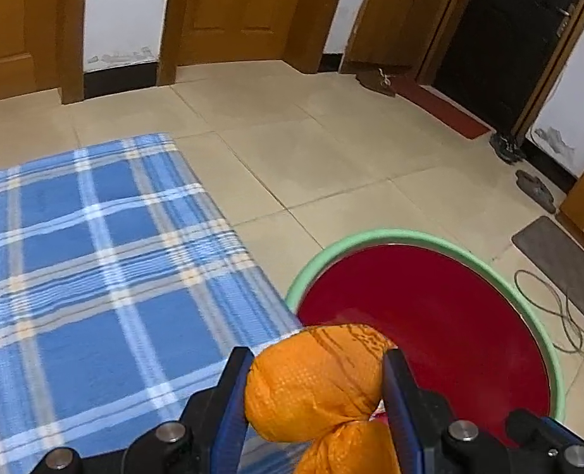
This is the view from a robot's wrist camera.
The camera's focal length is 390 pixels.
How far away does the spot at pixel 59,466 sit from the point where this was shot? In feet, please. 0.2 feet.
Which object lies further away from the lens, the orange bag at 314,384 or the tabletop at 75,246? The tabletop.
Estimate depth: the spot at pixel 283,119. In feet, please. 5.4 feet.
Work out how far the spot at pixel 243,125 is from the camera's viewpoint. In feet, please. 5.1 feet.
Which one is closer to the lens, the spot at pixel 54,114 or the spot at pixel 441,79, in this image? The spot at pixel 54,114.
